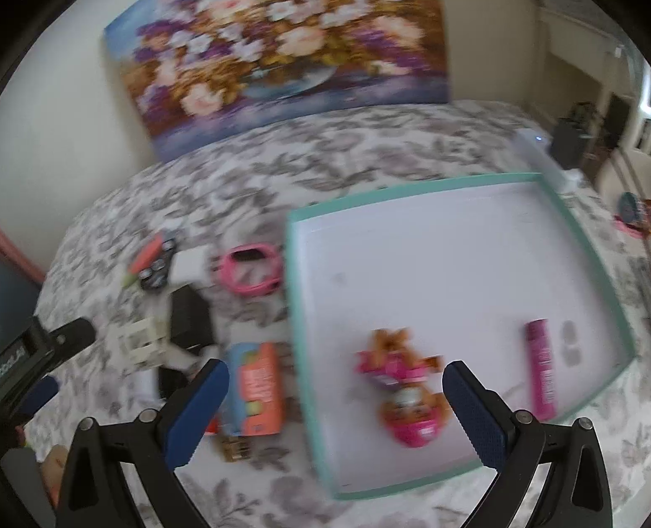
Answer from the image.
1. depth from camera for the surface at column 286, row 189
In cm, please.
29.1 centimeters
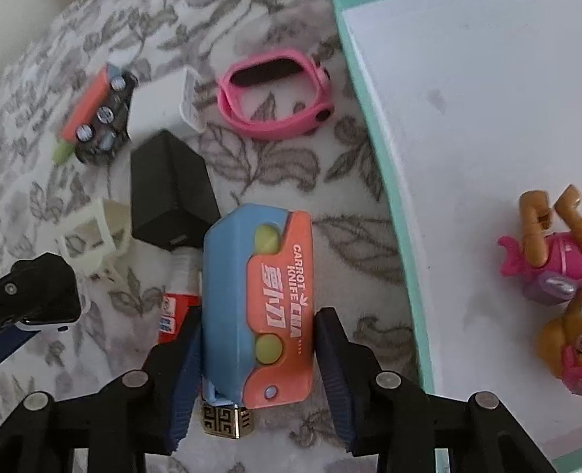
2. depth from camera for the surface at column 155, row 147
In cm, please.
15.1 centimeters
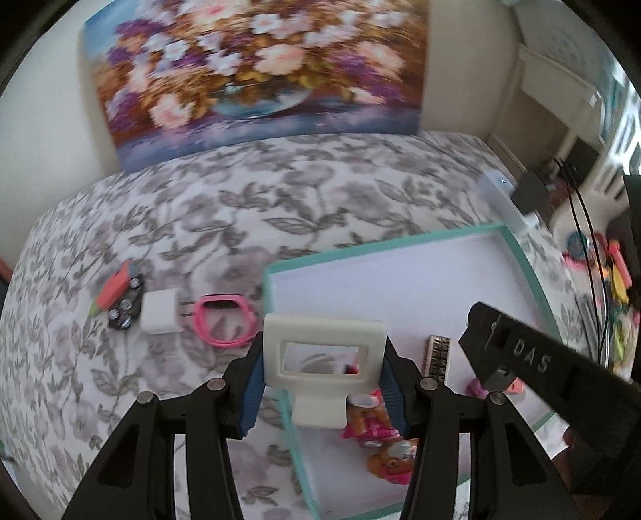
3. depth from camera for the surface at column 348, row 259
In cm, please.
22.9 centimeters
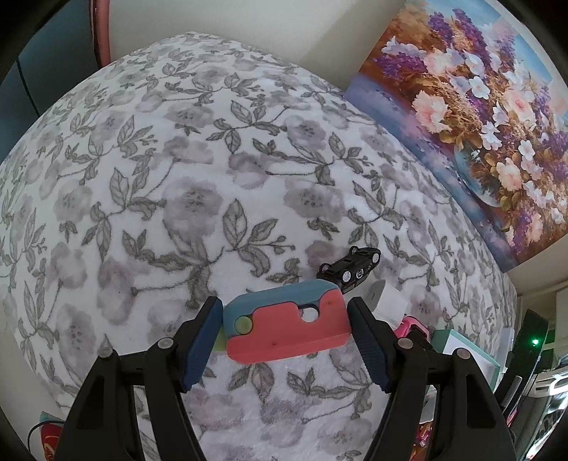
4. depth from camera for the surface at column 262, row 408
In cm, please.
15.9 centimeters
